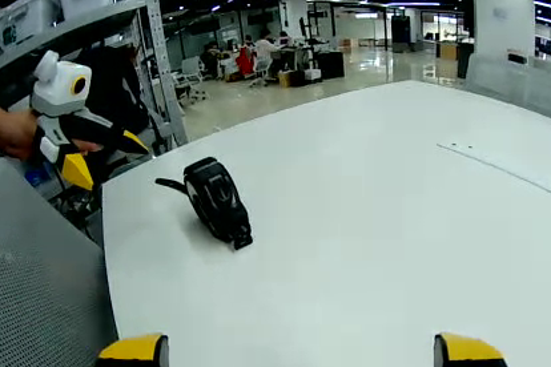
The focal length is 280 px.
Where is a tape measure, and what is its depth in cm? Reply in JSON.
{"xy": [220, 198], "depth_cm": 29.4}
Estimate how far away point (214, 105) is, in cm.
392.3
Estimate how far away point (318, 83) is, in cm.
426.2
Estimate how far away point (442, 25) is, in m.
4.692
